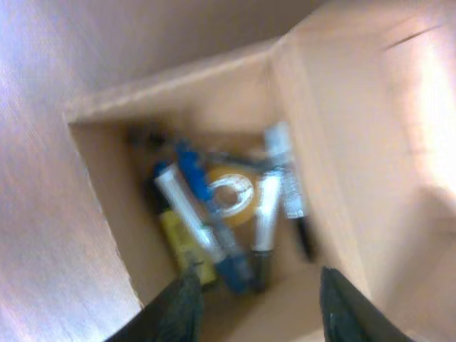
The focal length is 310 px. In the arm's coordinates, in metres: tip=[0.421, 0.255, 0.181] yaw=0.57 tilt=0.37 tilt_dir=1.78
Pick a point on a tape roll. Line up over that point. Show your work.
Tape roll: at (234, 188)
Spot straight below the gripper: (235, 190)
Gap right in the image ~ -0.001 m
Gap up in the image ~ 0.002 m
Image right, in the arm's axes = (cos(yaw), sin(yaw)) = (cos(0.57), sin(0.57)) = (0.842, 0.540)
Image up, in the arm's axes = (-sin(yaw), cos(yaw)) = (-0.540, 0.842)
Move = gap right * image right + gap up * image up = -0.001 * (0.842, 0.540) + 0.002 * (-0.540, 0.842) = (-0.002, 0.001) m
Target = tip + move = (0.421, 0.255) + (-0.002, 0.001) = (0.419, 0.256) m
Length of the move = sqrt((-0.002)**2 + 0.001**2) = 0.002 m
Lined up already (within 0.02 m)? 0.002 < 0.02, so yes
